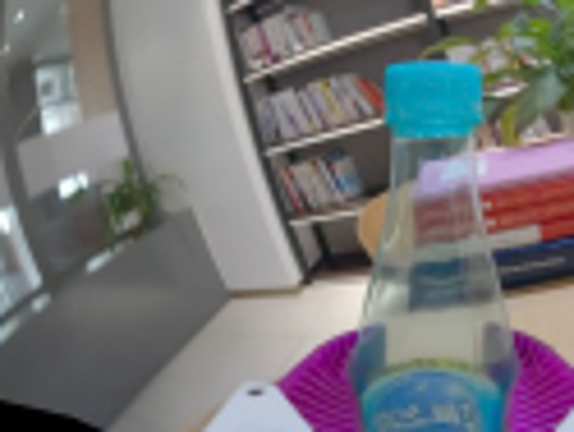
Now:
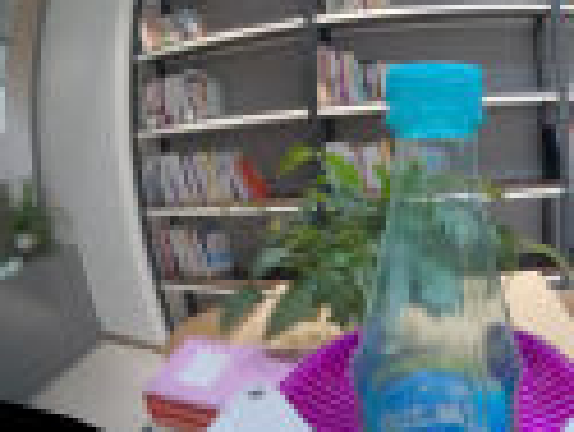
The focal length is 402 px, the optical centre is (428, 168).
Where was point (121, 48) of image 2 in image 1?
[210, 5]
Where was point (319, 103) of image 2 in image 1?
[434, 6]
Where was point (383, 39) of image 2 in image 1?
out of view
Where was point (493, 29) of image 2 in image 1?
out of view
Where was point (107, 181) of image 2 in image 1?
[221, 132]
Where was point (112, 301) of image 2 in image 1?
[239, 253]
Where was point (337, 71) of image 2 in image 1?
out of view
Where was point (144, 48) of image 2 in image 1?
out of view
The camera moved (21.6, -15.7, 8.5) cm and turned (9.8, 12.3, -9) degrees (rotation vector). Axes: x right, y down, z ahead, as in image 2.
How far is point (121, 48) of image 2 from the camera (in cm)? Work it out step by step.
Same point in image 1: (210, 5)
Lens distortion: too large to triangulate
Estimated depth ≈ 158.0 cm
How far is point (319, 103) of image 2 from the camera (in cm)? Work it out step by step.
Same point in image 1: (434, 6)
Lens distortion: too large to triangulate
Estimated depth ≈ 169.4 cm
